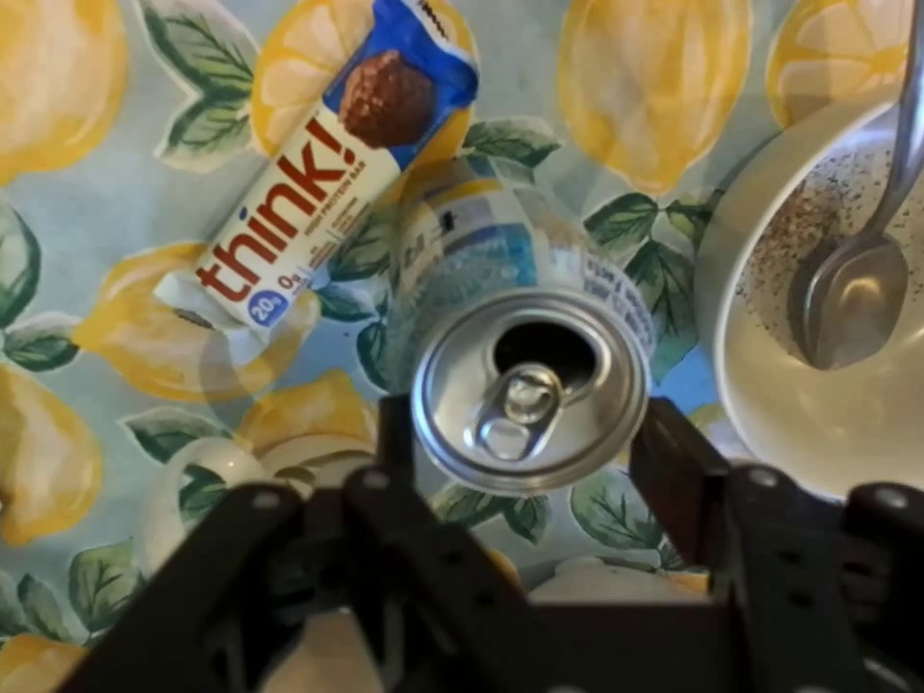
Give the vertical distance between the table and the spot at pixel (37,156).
0 millimeters
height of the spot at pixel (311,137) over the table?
18 millimeters
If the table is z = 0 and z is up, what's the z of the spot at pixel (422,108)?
18 millimeters
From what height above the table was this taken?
257 millimeters
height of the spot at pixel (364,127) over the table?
19 millimeters
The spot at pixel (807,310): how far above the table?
15 millimeters
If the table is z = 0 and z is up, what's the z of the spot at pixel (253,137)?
0 millimeters
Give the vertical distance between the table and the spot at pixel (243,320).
16 millimeters
